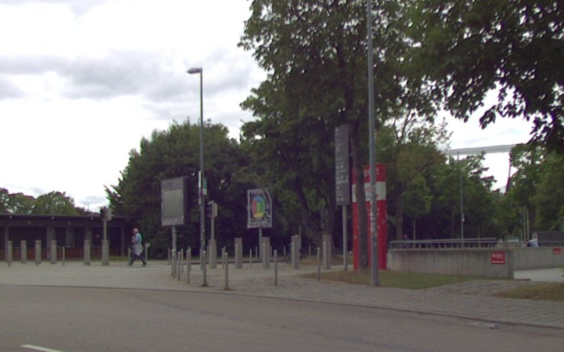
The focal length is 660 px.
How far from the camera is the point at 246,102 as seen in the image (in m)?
35.2

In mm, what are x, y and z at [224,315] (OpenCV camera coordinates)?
(-980, 2302, 11041)

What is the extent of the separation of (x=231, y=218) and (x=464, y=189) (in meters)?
30.5

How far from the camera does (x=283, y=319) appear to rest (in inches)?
407

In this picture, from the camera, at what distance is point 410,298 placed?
13250mm

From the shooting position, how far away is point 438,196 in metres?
78.3

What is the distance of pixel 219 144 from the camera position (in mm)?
52870

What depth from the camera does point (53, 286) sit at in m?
17.8

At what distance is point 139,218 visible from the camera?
181 ft

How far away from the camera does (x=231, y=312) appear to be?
11.4 metres

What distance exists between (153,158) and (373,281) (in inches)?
1427

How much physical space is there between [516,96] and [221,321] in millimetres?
7878

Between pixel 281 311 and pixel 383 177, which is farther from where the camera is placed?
pixel 383 177

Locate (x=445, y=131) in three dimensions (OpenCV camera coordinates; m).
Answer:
(10.74, -2.82, 44.01)

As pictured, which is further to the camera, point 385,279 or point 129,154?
point 129,154

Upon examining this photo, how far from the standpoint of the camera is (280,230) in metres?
54.3

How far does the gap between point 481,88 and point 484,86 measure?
0.29 meters

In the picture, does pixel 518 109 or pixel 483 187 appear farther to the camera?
pixel 483 187

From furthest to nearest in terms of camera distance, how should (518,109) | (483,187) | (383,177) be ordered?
(483,187) → (383,177) → (518,109)

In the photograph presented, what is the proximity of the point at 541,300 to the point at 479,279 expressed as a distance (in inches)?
185

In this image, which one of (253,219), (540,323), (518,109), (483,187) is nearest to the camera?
(540,323)

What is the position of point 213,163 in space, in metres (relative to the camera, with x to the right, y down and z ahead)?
(-5.28, -0.93, 50.98)

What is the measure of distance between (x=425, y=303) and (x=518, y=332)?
10.6 ft
